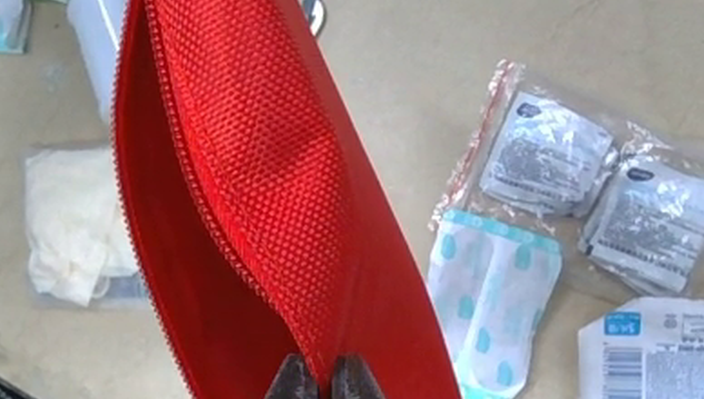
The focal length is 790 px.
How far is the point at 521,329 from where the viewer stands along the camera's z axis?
1.210 ft

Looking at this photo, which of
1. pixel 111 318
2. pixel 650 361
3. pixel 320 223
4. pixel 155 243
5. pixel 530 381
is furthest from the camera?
pixel 111 318

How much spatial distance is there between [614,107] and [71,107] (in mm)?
299

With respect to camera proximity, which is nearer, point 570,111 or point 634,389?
point 634,389

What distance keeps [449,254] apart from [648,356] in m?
0.102

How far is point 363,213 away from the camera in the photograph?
0.482ft

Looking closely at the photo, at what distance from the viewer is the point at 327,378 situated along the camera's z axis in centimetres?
12.6

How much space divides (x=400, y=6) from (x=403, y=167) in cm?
8.2

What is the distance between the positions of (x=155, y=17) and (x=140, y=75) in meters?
0.018

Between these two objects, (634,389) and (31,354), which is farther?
(31,354)

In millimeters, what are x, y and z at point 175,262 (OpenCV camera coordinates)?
(-36, 13, 159)

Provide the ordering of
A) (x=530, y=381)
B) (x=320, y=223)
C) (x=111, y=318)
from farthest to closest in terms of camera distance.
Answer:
(x=111, y=318), (x=530, y=381), (x=320, y=223)

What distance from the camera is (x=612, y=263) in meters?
0.358

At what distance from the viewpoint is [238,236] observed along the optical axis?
0.126 metres

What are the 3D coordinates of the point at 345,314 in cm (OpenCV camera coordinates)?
(-0.1, 2.0, 13.6)

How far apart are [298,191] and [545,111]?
26.9 centimetres

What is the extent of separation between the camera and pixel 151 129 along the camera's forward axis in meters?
0.154

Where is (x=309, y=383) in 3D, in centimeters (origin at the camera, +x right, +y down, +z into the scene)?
(-0.7, 2.9, 12.3)

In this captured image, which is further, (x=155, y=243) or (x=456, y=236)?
(x=456, y=236)

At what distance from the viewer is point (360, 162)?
0.155m

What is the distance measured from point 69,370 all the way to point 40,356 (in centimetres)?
2.2

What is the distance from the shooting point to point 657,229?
352 mm

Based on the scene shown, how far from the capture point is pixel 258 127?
5.18 inches
